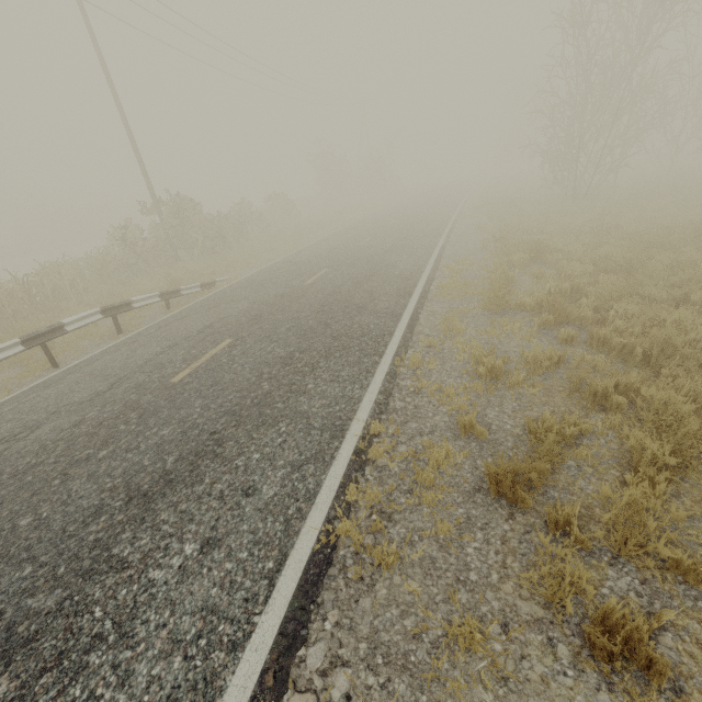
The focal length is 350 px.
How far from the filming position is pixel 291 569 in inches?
120

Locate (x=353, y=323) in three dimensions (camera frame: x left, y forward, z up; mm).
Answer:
(-61, 7797, 621)

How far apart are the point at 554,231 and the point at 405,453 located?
12.2 m

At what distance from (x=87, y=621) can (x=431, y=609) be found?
108 inches

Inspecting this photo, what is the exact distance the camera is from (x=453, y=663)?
2455mm

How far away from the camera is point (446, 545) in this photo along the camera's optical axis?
3.21 meters

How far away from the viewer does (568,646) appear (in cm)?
245

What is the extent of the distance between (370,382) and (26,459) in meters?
4.92

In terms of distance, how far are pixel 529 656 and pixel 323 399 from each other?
3.56 metres

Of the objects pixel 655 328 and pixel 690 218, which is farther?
pixel 690 218

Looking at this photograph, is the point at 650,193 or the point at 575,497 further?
the point at 650,193

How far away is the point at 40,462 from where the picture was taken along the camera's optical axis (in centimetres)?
470

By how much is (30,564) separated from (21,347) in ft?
20.4

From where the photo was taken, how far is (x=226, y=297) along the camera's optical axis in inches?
441

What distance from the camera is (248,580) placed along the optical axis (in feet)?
9.81

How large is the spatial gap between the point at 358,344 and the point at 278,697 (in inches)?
201

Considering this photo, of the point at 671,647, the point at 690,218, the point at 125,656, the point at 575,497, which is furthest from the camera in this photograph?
the point at 690,218

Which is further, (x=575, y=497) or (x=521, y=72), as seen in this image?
(x=521, y=72)

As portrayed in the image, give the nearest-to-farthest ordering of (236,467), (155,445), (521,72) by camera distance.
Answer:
(236,467) < (155,445) < (521,72)

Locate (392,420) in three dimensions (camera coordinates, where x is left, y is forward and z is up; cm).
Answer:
(-56, 476, -94)

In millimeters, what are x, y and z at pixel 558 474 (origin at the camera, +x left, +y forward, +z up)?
(-2217, 3744, -1316)

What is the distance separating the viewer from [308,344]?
7.01 m
